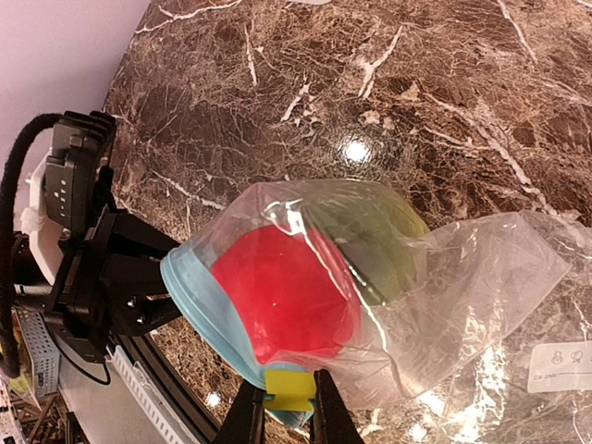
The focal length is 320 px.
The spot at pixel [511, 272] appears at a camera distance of 6.2 inches.
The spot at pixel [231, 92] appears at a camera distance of 11.8 inches.
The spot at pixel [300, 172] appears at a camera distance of 9.9 inches.
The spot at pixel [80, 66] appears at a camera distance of 17.1 inches.
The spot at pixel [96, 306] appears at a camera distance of 5.6 inches.
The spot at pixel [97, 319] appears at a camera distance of 5.6 inches.
